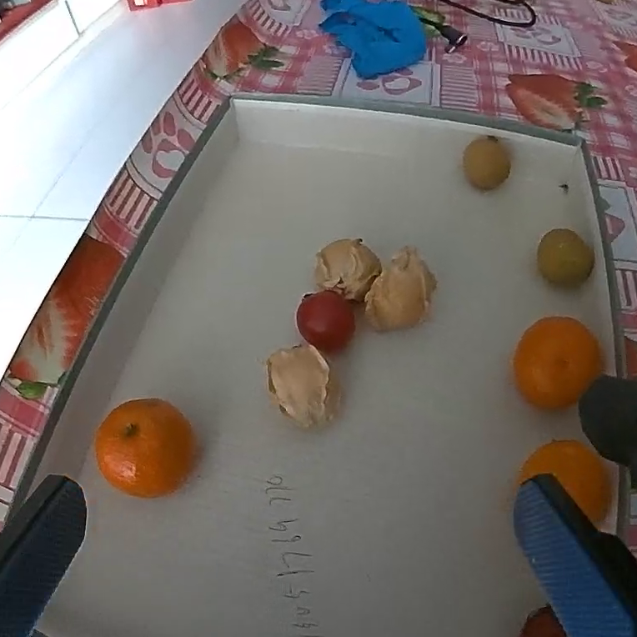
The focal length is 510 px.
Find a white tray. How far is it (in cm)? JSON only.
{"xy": [183, 598], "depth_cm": 16.7}
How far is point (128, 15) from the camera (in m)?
1.831
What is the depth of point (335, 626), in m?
0.157
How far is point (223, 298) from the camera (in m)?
0.239
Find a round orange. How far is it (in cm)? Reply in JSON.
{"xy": [146, 440], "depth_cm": 17.2}
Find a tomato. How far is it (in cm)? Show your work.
Position in the image: (327, 323)
Edge pixels: (296, 321), (354, 321)
Span in the image = 354 - 296 = 58 px
Real span: about 2.3 cm
Distance from the camera = focal length * real span / span in the image = 510 * 2.3 / 58 = 20.2 cm
